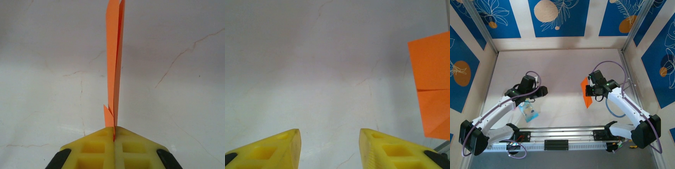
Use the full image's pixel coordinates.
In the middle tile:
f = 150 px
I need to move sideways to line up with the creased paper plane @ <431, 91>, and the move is 19.5 cm to the right.
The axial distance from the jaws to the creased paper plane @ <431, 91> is 17.9 cm.
